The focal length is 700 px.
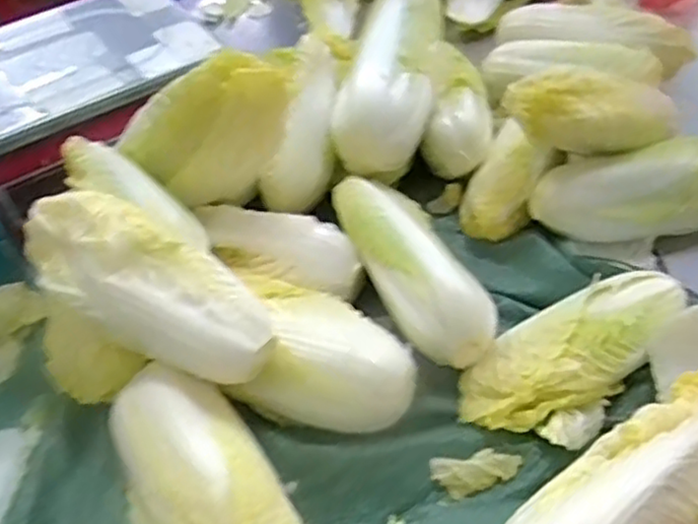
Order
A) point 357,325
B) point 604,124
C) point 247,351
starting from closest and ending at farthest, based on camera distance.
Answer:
point 247,351
point 357,325
point 604,124

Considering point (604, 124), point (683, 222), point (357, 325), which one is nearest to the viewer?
point (357, 325)

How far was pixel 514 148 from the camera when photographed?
670mm

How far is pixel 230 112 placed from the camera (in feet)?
1.894

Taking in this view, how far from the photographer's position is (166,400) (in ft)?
1.532

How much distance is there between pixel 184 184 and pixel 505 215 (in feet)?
0.954

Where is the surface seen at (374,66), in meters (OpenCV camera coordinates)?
(0.024, -0.179, 0.642)

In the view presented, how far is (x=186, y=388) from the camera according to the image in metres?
0.487

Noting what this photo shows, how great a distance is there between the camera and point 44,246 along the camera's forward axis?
1.670 feet

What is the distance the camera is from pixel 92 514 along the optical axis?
0.486 metres

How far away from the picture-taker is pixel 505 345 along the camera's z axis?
1.754 ft

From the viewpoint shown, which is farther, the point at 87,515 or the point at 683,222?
the point at 683,222

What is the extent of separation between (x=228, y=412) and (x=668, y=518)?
288 millimetres

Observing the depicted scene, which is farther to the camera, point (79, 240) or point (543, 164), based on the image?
point (543, 164)

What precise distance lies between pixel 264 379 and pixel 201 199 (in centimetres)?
20.2

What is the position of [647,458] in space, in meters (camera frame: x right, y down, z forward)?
(0.180, 0.118, 0.422)

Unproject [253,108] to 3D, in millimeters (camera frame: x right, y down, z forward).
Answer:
(-78, -126, 574)

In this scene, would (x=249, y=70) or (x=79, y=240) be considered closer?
(x=79, y=240)

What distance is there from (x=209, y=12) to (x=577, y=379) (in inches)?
30.11

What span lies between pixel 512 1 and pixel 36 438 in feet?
2.682

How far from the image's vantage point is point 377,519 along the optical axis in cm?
48.2

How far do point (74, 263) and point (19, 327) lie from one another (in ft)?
0.474

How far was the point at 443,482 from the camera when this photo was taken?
1.613ft
